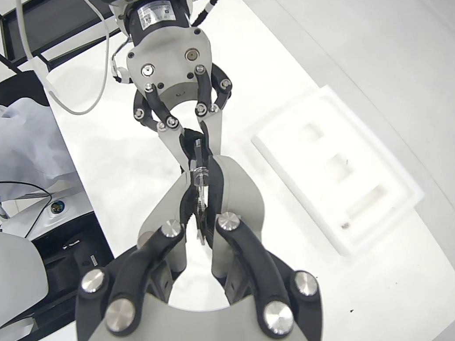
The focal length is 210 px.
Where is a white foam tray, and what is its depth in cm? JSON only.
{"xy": [355, 190], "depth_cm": 41.3}
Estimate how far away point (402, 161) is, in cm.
101.6
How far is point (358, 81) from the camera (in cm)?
114.1
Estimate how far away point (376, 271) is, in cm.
40.3
